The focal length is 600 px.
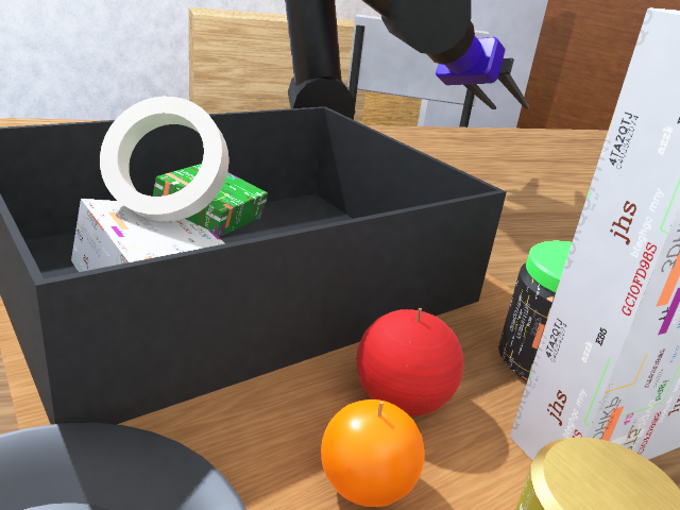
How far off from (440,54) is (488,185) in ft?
0.869

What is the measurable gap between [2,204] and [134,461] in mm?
202

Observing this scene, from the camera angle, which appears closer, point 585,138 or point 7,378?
point 7,378

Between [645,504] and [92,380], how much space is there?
12.42 inches

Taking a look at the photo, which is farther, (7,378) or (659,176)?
(7,378)

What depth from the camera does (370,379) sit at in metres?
0.426

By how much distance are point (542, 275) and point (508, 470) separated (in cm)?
14.8

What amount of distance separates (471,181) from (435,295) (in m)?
0.118

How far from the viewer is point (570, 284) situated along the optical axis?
37.4 centimetres

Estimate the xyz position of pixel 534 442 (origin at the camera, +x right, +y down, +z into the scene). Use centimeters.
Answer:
(13.6, 13.0, 41.9)

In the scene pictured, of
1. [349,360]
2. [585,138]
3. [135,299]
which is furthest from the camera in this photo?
[585,138]

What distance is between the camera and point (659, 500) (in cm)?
24.5

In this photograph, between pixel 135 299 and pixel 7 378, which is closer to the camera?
pixel 135 299

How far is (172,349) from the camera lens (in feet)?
1.349

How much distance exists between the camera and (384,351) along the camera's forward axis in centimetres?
41.9

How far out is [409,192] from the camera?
0.659 meters

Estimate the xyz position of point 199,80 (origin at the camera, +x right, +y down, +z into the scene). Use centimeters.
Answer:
(-50.5, -62.7, 216.1)

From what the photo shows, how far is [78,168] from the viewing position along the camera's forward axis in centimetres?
61.4

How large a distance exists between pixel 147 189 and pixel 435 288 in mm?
337

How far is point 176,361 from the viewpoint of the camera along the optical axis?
418mm

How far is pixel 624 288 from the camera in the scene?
33.9 centimetres

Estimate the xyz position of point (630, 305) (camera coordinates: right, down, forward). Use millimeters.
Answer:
(162, 28, 337)

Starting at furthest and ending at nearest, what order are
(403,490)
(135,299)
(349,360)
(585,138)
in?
(585,138) > (349,360) > (135,299) > (403,490)
